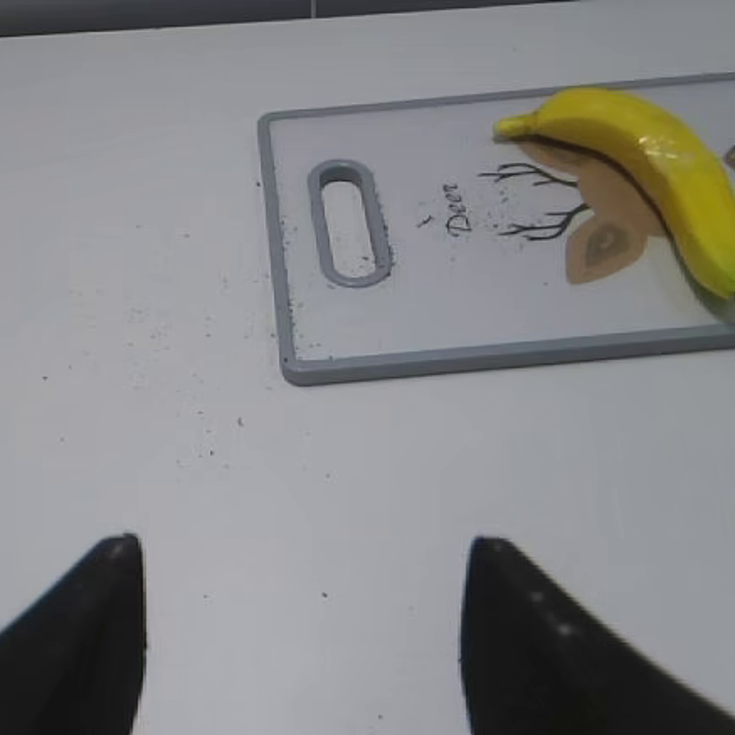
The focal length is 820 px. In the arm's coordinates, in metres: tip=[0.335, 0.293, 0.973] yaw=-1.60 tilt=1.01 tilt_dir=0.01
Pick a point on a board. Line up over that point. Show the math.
Board: pixel (453, 330)
Spot straight below the gripper: below the picture
Offset right in the picture ≈ 0.070 m
Offset up in the picture ≈ 0.235 m
Picture right, in the arm's axes = (cos(yaw), sin(yaw)) = (cos(-1.60), sin(-1.60)) = (-0.029, -1.000)
Picture up, in the arm's axes = (-sin(yaw), cos(yaw)) = (1.000, -0.029)
Move = offset right × picture right + offset up × picture up = 0.070 × (-0.029, -1.000) + 0.235 × (1.000, -0.029) = (0.233, -0.077) m
New position = tip + move = (0.335, 0.293) + (0.233, -0.077) = (0.568, 0.216) m
Length of the move = √(0.233² + (-0.077)²) = 0.245 m
Lined up before moving (within 0.02 m)? 0.245 ≥ 0.02, so no
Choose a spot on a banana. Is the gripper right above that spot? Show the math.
Banana: pixel (661, 167)
Spot straight below the gripper: below the picture
Offset right in the picture ≈ 0.189 m
Offset up in the picture ≈ 0.324 m
Picture right, in the arm's axes = (cos(yaw), sin(yaw)) = (cos(-1.60), sin(-1.60)) = (-0.029, -1.000)
Picture up, in the arm's axes = (-sin(yaw), cos(yaw)) = (1.000, -0.029)
Move = offset right × picture right + offset up × picture up = 0.189 × (-0.029, -1.000) + 0.324 × (1.000, -0.029) = (0.319, -0.198) m
New position = tip + move = (0.335, 0.293) + (0.319, -0.198) = (0.654, 0.095) m
Length of the move = √(0.319² + (-0.198)²) = 0.375 m
Lined up (within 0.02 m)? 0.375 ≥ 0.02, so no
